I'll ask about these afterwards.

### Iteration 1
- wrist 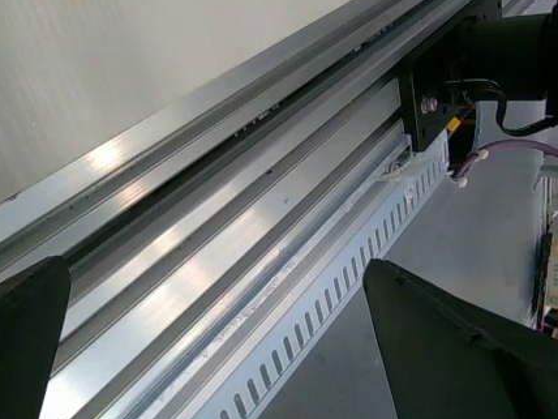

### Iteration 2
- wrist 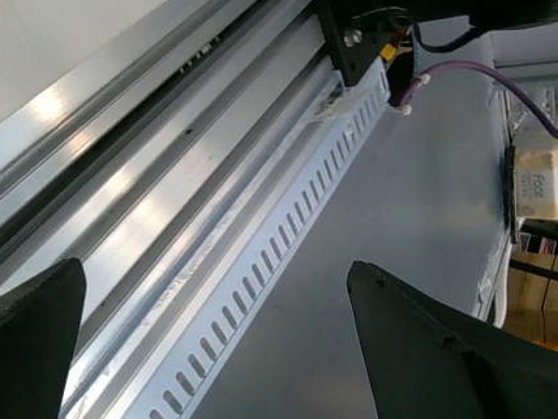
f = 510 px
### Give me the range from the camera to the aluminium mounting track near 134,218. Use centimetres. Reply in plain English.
From the lens, the aluminium mounting track near 134,218 is about 23 centimetres away.

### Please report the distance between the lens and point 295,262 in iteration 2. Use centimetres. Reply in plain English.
The depth of point 295,262 in iteration 2 is 34 centimetres.

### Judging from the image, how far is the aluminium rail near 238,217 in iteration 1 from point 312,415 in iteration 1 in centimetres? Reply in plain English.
Going straight from the aluminium rail near 238,217 in iteration 1 to point 312,415 in iteration 1 covers 15 centimetres.

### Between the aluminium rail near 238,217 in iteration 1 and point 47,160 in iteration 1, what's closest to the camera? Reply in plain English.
Between the aluminium rail near 238,217 in iteration 1 and point 47,160 in iteration 1, the lens is nearest to point 47,160 in iteration 1.

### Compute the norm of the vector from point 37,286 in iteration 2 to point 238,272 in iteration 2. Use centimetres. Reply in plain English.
A string stretched from point 37,286 in iteration 2 to point 238,272 in iteration 2 would measure 18 centimetres.

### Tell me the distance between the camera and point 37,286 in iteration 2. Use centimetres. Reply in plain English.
The picture puts point 37,286 in iteration 2 at a depth of 11 centimetres.

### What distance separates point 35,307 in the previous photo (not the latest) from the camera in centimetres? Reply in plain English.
Point 35,307 in the previous photo (not the latest) appears at a camera distance of 12 centimetres.

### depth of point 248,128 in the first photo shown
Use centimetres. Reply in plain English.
Point 248,128 in the first photo shown sits 26 centimetres from the camera.

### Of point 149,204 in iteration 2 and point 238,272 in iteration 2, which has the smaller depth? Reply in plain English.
Out of point 149,204 in iteration 2 and point 238,272 in iteration 2, closest to the camera is point 149,204 in iteration 2.

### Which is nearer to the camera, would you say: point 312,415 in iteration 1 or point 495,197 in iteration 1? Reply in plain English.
The nearer to the camera, of point 312,415 in iteration 1 and point 495,197 in iteration 1, is point 312,415 in iteration 1.

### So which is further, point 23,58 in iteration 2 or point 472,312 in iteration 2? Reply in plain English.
Of point 23,58 in iteration 2 and point 472,312 in iteration 2, the more distant from the viewpoint is point 472,312 in iteration 2.

